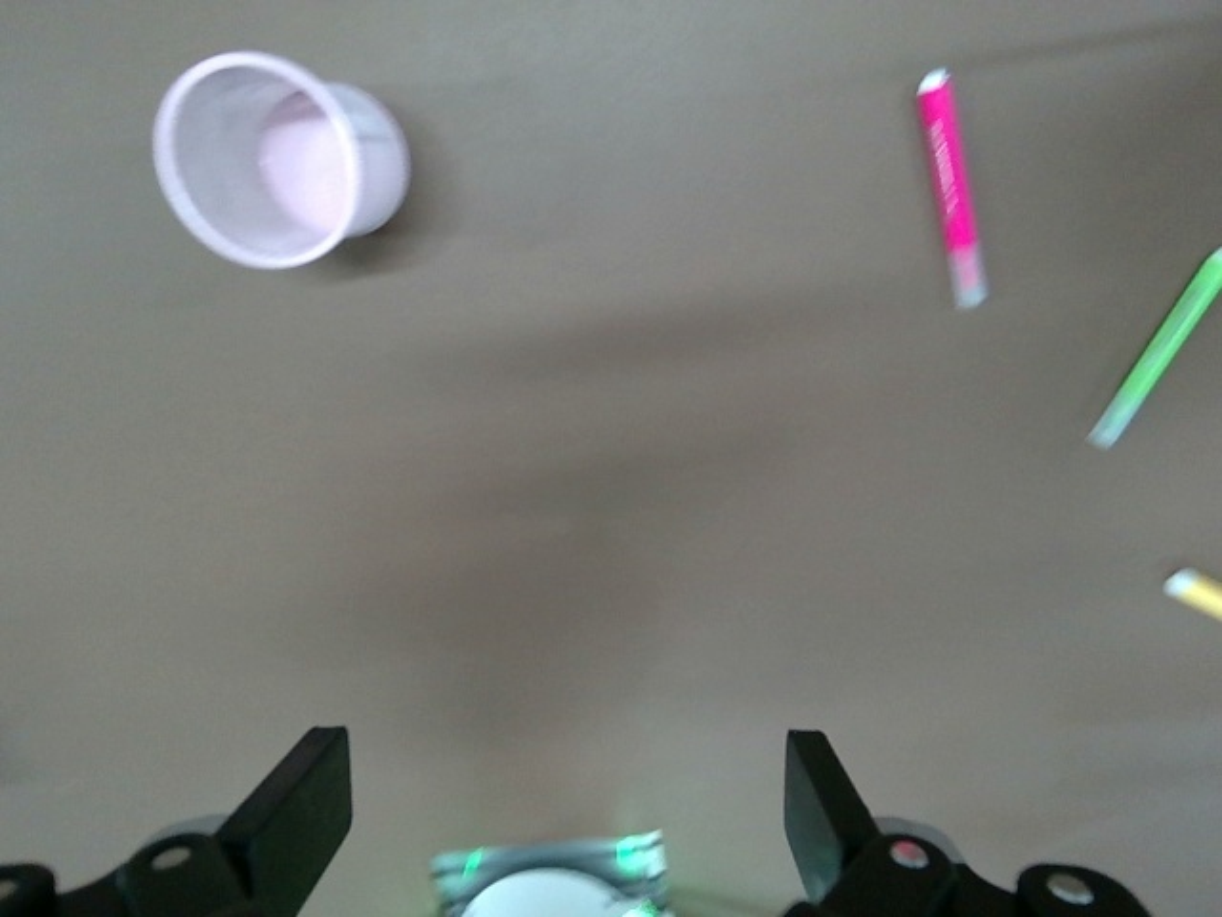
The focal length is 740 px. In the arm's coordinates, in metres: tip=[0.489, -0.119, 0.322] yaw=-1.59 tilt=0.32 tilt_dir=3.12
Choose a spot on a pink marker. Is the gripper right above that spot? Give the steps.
Pink marker: pixel (936, 94)
Spot straight below the gripper: (597, 357)
Offset right in the picture ≈ 0.189 m
Offset up in the picture ≈ 0.145 m
Picture right, in the arm's axes = (cos(yaw), sin(yaw)) = (cos(-1.59), sin(-1.59)) = (-0.019, -1.000)
Picture up, in the arm's axes = (-sin(yaw), cos(yaw)) = (1.000, -0.019)
Move = offset right × picture right + offset up × picture up = 0.189 × (-0.019, -1.000) + 0.145 × (1.000, -0.019) = (0.141, -0.192) m
Target = tip + move = (0.489, -0.119) + (0.141, -0.192) = (0.630, -0.311) m
Distance to move = √(0.141² + (-0.192)²) = 0.238 m
Lined up (within 0.02 m)? 0.238 ≥ 0.02, so no
